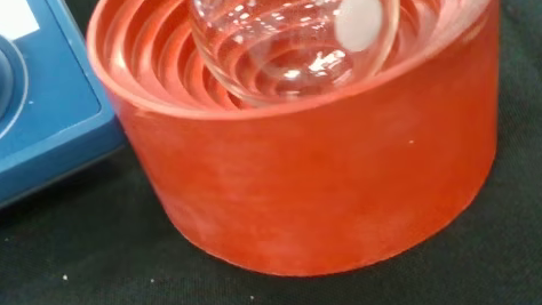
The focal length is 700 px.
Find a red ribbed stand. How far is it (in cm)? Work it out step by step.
Location: (328, 183)
Edge pixels: (133, 146), (498, 56)
Span in pixels = √((498 − 133)² + (146 − 56)²) = 376 px
Real span ≈ 8.3 cm
Depth = focal length × real span ÷ span in pixels = 700 × 8.3 ÷ 376 = 15.5 cm
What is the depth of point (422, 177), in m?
0.149
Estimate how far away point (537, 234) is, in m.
0.158
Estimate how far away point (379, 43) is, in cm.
15.5
